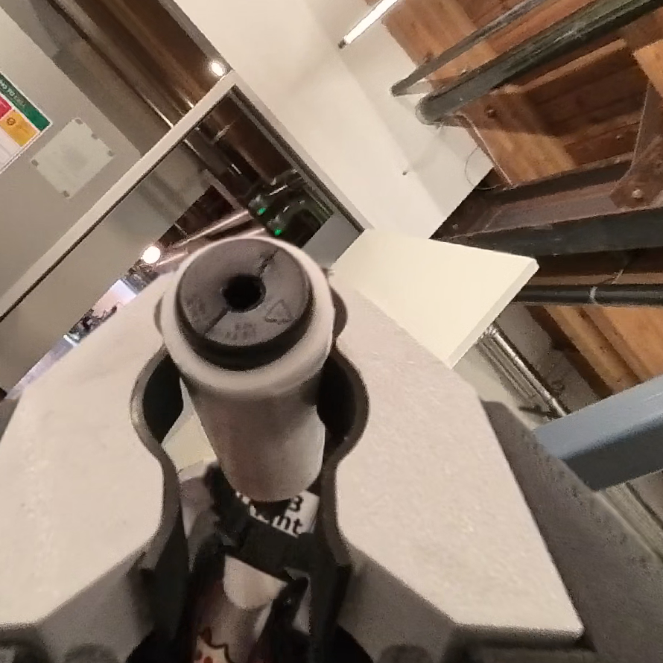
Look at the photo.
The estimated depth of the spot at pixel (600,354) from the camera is 383 centimeters.
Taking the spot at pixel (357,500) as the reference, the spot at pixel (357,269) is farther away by 256 centimeters.
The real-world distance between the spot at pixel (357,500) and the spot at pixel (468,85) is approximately 275 centimeters.
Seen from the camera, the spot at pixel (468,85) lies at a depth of 257 centimeters.
